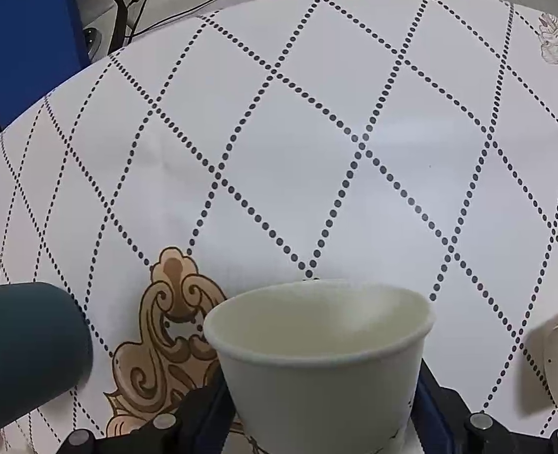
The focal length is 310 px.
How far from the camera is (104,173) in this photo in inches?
5.49

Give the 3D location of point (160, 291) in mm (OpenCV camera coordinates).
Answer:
(-52, 26, 128)

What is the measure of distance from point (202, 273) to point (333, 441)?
0.083 m

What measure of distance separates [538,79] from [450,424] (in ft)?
0.552

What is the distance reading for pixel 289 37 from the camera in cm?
13.0

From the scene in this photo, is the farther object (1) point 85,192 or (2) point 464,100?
(1) point 85,192

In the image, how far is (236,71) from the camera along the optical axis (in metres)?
0.132

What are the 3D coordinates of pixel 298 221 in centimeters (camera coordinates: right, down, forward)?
(0.7, -0.2, 12.1)

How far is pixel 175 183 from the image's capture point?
0.431ft

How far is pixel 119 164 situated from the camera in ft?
0.453

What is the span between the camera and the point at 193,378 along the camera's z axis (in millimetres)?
123

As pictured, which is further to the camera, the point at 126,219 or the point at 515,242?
the point at 126,219

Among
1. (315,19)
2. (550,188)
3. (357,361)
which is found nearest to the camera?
(357,361)

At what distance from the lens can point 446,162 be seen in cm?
11.4

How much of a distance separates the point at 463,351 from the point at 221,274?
0.105 meters

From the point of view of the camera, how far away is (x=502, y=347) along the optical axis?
10.2 cm

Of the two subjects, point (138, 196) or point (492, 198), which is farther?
point (138, 196)

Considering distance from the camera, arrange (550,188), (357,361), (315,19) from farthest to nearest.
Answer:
(315,19) > (550,188) > (357,361)

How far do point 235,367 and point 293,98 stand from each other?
10.6 cm

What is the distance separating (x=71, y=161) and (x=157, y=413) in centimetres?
14.0

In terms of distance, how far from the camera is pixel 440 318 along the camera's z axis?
10.8 cm

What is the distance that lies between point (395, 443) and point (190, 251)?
0.105 metres

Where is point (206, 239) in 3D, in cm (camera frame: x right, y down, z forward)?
(-3.0, 0.4, 12.7)
